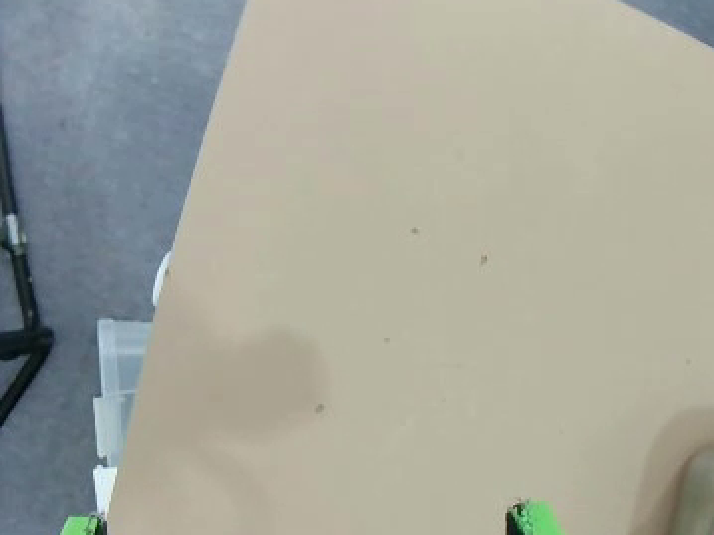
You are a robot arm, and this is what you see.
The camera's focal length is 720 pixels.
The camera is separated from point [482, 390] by 12.1 inches.
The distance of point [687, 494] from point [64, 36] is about 45.0 inches.
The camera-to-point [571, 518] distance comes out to 12.3 inches.
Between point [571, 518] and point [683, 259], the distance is 5.3 inches.
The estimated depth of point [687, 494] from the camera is 12.4 inches.
